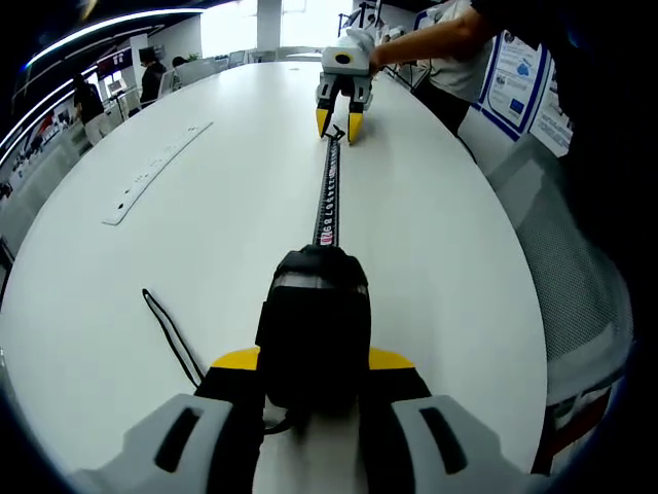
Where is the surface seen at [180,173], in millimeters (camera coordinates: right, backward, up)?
(-202, -250, 110)

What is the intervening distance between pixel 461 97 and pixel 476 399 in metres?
1.218

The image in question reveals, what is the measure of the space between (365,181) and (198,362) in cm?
25.9

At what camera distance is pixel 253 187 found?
0.771 ft

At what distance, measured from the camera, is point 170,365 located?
11.9 centimetres

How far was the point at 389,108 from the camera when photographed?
491 millimetres

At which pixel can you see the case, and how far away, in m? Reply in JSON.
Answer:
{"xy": [314, 320], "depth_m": 0.076}

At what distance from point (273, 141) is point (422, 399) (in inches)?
13.86

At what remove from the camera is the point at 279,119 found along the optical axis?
0.365 metres

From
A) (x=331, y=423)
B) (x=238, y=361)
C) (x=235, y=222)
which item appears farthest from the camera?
(x=235, y=222)

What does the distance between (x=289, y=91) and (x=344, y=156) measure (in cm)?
44.5

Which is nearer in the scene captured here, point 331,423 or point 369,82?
point 331,423

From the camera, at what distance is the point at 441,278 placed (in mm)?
185

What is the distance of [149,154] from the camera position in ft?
0.946

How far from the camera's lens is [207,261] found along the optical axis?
0.175 meters

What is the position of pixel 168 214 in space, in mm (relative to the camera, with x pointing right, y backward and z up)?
(-177, -204, 41)

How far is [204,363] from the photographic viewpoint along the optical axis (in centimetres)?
12.6

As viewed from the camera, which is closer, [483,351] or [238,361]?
[238,361]
